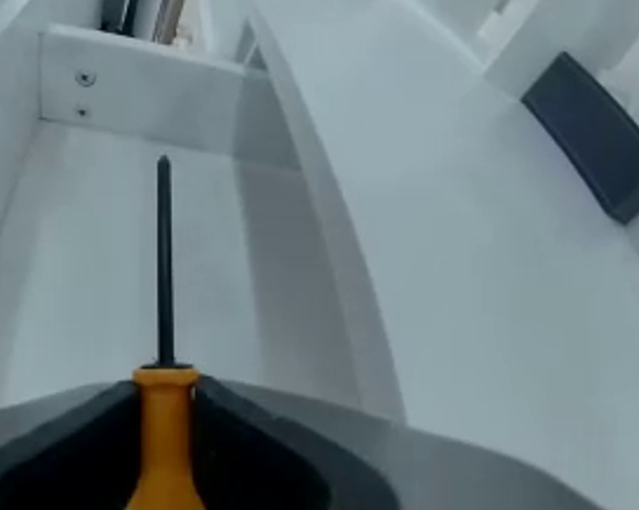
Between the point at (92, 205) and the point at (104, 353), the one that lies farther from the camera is the point at (92, 205).
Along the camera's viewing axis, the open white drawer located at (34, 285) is 154 mm out.
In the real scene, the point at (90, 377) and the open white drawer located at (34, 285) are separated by 63 mm, point to point.
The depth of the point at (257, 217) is 277 mm.
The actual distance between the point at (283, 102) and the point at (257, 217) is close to 125 mm.
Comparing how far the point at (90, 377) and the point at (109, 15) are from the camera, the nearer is the point at (90, 377).
